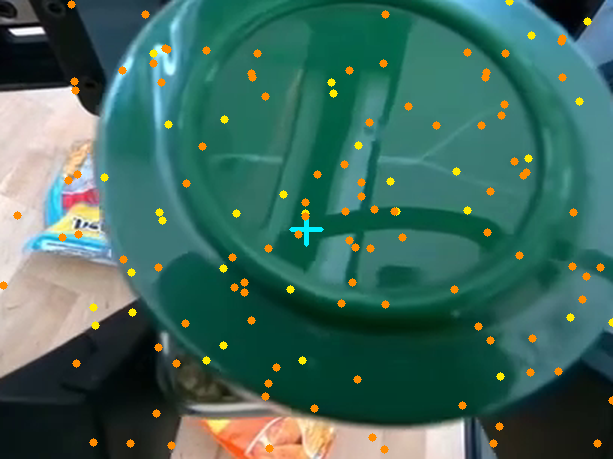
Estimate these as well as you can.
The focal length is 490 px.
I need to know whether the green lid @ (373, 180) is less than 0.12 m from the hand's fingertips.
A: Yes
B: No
A
